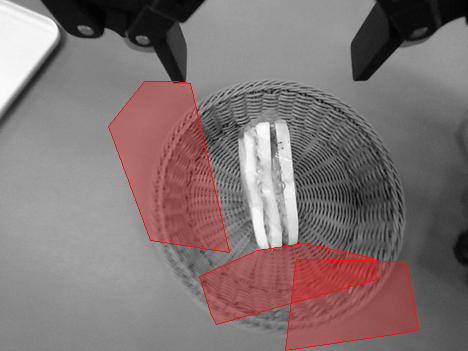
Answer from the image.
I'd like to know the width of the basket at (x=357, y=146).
0.286 meters
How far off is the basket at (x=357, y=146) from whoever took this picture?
0.364 meters
